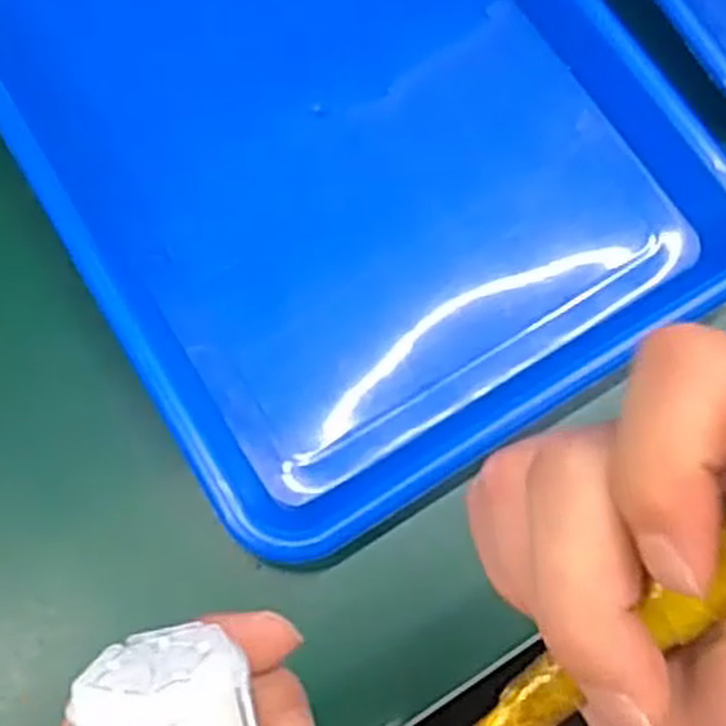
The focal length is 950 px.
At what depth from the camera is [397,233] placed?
0.42 meters

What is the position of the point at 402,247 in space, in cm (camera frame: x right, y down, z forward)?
(1.7, -5.1, 41.9)

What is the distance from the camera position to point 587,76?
1.385 ft

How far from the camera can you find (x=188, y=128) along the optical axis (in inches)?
16.56

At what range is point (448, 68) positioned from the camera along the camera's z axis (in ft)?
1.44

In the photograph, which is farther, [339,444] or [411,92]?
[411,92]

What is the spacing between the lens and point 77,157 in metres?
0.40

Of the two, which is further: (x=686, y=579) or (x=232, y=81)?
(x=232, y=81)

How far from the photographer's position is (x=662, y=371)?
6.96 inches

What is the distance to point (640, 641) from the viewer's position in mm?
184

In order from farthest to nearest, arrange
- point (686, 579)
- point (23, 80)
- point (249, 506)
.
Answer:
point (23, 80), point (249, 506), point (686, 579)

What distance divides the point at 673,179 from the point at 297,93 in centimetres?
17.1

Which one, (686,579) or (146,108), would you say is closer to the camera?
(686,579)

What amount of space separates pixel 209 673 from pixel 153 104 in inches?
11.31

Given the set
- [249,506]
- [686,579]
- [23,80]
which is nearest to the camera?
[686,579]

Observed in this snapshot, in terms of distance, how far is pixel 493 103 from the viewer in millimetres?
432

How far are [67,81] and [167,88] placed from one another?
44 mm

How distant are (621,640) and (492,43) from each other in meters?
0.32

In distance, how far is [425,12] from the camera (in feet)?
1.45

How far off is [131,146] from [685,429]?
11.95 inches

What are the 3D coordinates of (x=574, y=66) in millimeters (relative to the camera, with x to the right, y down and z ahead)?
(95, -133, 424)

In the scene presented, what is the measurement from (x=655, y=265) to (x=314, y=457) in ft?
0.52

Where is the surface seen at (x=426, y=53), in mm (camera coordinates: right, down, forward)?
(30, -145, 440)
